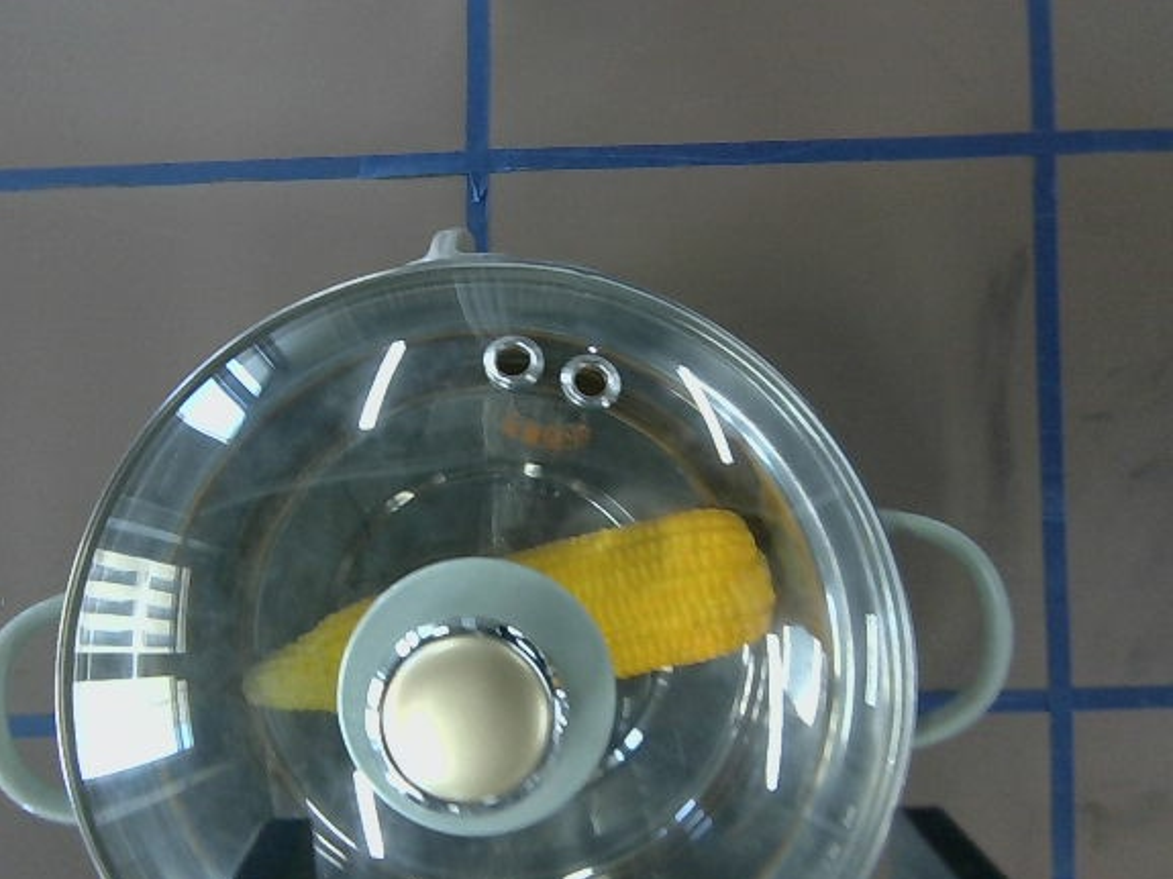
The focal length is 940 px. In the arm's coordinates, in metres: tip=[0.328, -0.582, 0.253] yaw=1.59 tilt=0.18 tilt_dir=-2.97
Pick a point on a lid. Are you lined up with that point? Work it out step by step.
Lid: pixel (486, 570)
Where the gripper would land: (585, 751)
Gap right in the picture ≈ -0.023 m
Gap up in the picture ≈ 0.043 m
Picture right, in the arm's axes = (cos(yaw), sin(yaw)) = (cos(1.59), sin(1.59)) = (-0.019, 1.000)
Picture up, in the arm's axes = (-sin(yaw), cos(yaw)) = (-1.000, -0.019)
Move = gap right × picture right + gap up × picture up = -0.023 × (-0.019, 1.000) + 0.043 × (-1.000, -0.019) = (-0.043, -0.024) m
New position = tip + move = (0.328, -0.582) + (-0.043, -0.024) = (0.285, -0.606) m
Distance to move = √((-0.043)² + (-0.024)²) = 0.049 m
Lined up (within 0.02 m)? 0.049 ≥ 0.02, so no
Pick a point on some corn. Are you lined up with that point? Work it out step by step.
Corn: pixel (676, 590)
Where the gripper would land: (585, 751)
Gap right in the picture ≈ 0.032 m
Gap up in the picture ≈ 0.034 m
Picture right, in the arm's axes = (cos(yaw), sin(yaw)) = (cos(1.59), sin(1.59)) = (-0.019, 1.000)
Picture up, in the arm's axes = (-sin(yaw), cos(yaw)) = (-1.000, -0.019)
Move = gap right × picture right + gap up × picture up = 0.032 × (-0.019, 1.000) + 0.034 × (-1.000, -0.019) = (-0.035, 0.031) m
New position = tip + move = (0.328, -0.582) + (-0.035, 0.031) = (0.293, -0.551) m
Distance to move = √((-0.035)² + 0.031²) = 0.047 m
Lined up (within 0.02 m)? 0.047 ≥ 0.02, so no
